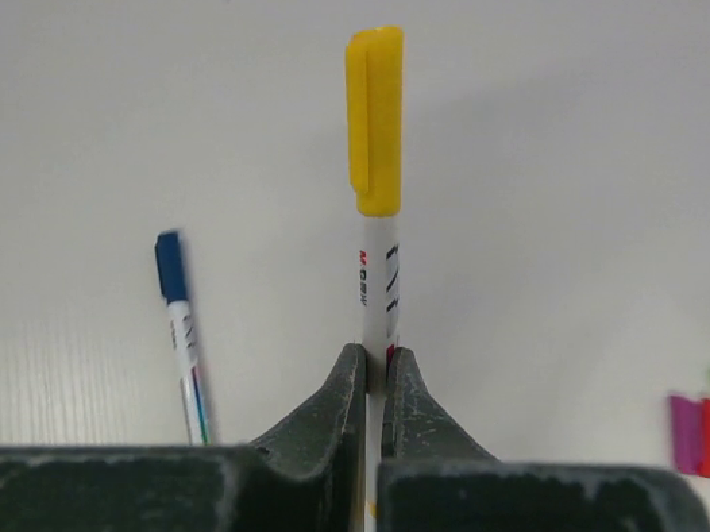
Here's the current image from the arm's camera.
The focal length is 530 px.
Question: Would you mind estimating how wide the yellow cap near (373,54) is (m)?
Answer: Around 0.012 m, I'd say.

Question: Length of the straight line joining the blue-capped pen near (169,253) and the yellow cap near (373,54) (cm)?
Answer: Roughly 21.0 cm.

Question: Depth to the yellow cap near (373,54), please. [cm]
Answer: About 11.4 cm from the camera.

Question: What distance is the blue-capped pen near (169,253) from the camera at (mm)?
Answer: Close to 284 mm.

